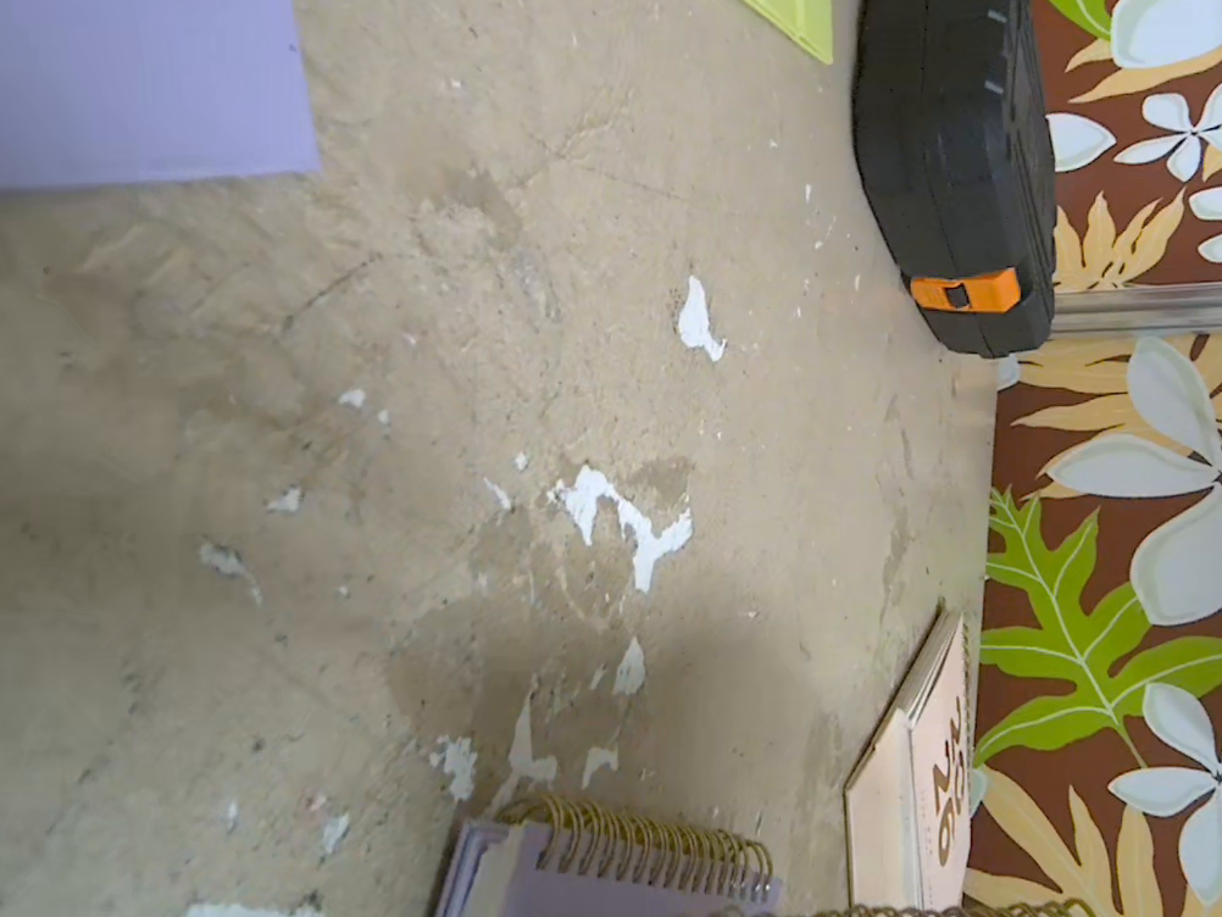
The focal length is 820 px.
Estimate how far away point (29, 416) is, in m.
0.100
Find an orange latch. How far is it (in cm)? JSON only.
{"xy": [972, 296], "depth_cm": 44.7}
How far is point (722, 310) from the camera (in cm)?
26.5
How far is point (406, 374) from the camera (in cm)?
15.2
